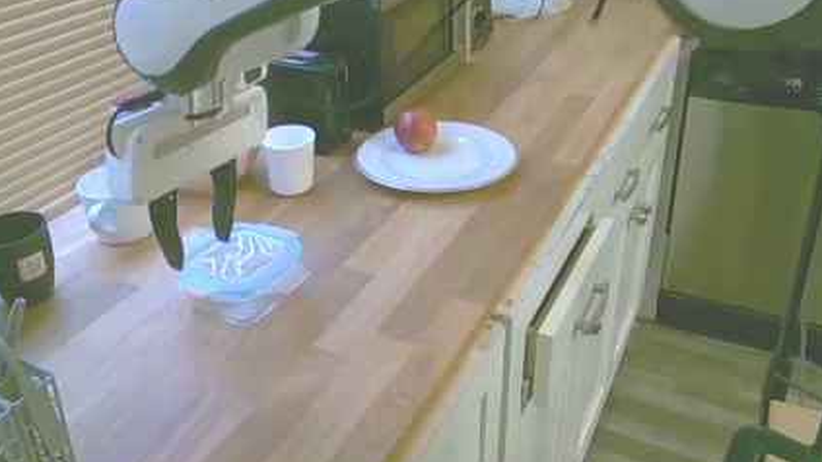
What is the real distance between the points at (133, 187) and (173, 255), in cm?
12.0
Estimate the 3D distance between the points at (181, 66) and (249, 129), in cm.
25.4
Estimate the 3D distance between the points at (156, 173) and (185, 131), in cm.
5.2
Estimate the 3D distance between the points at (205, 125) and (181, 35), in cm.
21.3
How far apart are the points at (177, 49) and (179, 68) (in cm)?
1.5
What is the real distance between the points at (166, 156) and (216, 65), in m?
0.17
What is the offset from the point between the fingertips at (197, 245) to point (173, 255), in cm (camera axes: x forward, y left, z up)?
-3.2, 1.8, -0.7
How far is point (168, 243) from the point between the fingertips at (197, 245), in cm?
4.4
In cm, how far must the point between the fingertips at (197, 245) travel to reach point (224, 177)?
7.9
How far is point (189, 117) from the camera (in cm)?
72.7
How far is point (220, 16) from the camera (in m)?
0.54
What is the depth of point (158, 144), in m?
0.71
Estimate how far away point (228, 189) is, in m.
0.82
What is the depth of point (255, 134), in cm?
82.6
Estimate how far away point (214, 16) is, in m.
0.54
